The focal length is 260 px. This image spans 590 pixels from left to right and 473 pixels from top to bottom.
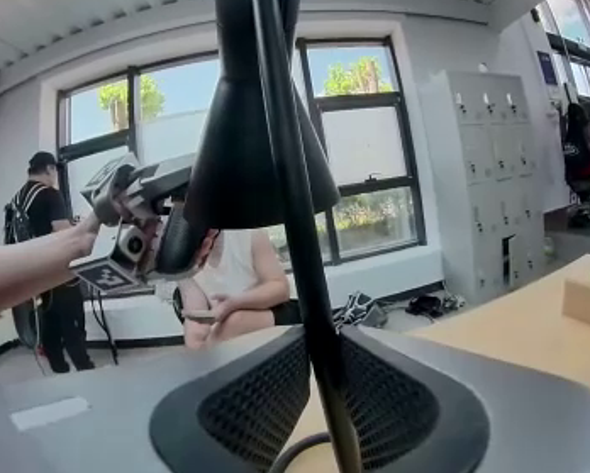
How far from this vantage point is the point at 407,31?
1.762 meters

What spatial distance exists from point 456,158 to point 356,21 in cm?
149.6

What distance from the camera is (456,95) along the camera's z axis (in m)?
1.460

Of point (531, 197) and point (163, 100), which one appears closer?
point (531, 197)

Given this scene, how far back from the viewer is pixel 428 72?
1.836 m

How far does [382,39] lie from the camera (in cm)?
201.8

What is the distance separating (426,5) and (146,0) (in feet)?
8.214

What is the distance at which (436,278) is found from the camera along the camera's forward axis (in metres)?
2.123

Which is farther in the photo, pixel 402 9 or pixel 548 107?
pixel 548 107

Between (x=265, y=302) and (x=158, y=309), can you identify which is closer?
(x=265, y=302)

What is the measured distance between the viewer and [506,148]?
1530mm

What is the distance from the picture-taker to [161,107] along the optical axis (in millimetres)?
2095

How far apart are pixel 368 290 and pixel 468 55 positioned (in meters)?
2.507

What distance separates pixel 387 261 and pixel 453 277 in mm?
586

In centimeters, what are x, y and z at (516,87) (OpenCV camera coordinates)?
(185.3, -120.4, 145.8)

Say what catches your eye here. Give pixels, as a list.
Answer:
- stem [311, 317]

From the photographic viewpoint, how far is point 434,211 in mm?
2103

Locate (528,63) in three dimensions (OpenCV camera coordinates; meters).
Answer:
(2.655, -1.904, 1.810)
